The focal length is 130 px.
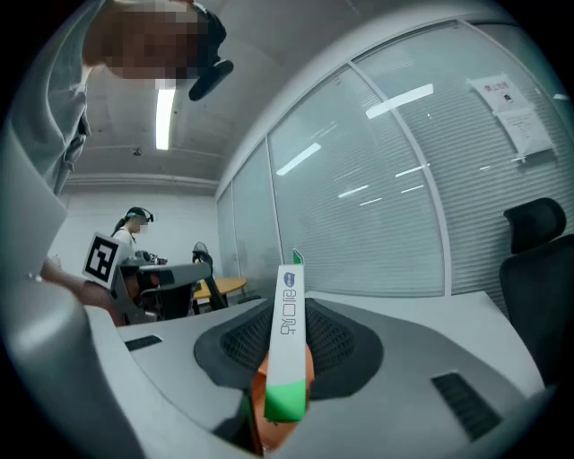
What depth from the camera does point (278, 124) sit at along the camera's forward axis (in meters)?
1.307

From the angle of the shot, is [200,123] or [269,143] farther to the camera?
[200,123]

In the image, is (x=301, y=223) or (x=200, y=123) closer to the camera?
(x=301, y=223)

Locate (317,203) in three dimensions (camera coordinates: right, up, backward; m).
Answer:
(0.211, 0.191, -0.964)

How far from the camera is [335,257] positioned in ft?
2.798

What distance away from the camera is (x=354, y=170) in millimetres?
747

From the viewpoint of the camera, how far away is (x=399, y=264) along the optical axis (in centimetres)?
56.8

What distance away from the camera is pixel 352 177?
2.487 feet

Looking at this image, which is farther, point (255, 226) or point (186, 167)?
point (186, 167)

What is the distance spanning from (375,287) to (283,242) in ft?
2.687

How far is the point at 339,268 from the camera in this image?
83.1 cm

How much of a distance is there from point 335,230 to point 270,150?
1192 mm

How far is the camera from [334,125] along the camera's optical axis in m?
0.817

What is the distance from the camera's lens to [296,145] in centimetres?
111.2

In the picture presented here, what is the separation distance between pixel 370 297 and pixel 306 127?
1.366 meters

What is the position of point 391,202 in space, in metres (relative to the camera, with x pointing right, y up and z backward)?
(0.540, 0.147, -0.601)

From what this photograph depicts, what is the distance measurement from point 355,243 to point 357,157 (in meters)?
0.531
